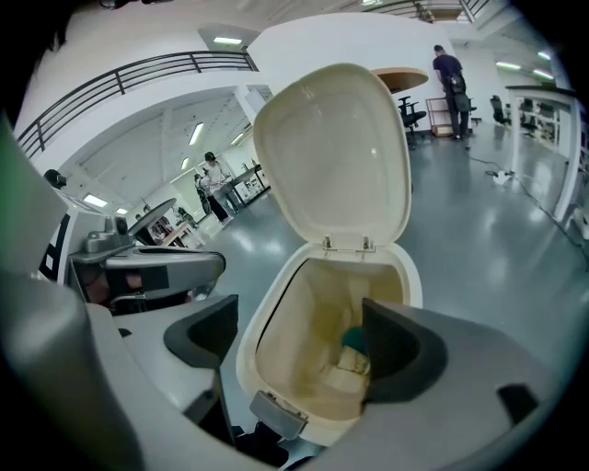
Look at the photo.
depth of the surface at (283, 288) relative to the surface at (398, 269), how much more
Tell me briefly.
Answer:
I'd say 0.061 metres.
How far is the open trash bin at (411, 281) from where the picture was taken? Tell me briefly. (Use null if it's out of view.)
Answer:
0.137 metres or so.
